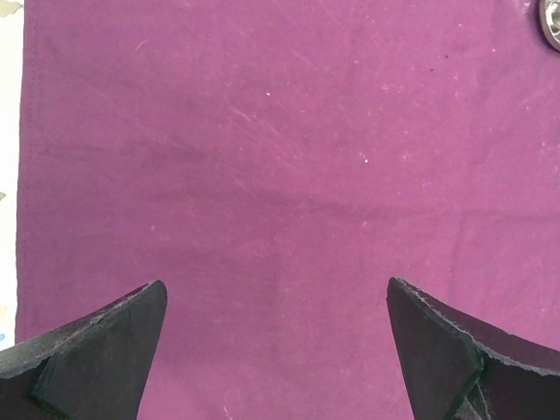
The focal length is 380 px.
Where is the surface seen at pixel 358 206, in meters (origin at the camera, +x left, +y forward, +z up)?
(-0.058, 0.276, 0.002)

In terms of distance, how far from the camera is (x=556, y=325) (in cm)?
33.8

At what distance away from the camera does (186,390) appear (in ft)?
0.839

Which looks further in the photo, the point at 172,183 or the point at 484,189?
the point at 484,189

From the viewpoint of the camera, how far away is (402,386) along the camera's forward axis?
0.300 m

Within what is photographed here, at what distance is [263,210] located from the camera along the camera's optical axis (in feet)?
0.849

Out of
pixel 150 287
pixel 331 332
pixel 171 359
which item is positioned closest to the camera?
pixel 150 287

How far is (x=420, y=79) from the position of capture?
0.281 meters

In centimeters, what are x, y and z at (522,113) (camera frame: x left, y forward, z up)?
(-20.4, 30.7, 8.1)

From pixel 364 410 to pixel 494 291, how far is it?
0.494 feet

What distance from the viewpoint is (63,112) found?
0.224 meters

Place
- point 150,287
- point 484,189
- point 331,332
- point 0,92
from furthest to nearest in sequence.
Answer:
point 484,189, point 331,332, point 0,92, point 150,287

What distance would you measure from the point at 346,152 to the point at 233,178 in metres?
0.083

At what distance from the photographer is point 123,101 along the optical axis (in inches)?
9.13

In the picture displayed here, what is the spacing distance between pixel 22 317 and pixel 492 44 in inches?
15.08

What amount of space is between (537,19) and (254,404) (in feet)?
1.238

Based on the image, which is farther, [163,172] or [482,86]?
[482,86]

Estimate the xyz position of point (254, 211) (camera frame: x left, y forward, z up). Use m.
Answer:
(0.017, 0.257, -0.001)

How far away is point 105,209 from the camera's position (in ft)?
0.769

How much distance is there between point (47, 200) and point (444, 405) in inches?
9.03

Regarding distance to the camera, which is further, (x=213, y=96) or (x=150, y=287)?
(x=213, y=96)

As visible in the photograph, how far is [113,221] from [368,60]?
0.203 metres

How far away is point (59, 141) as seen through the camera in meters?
0.225
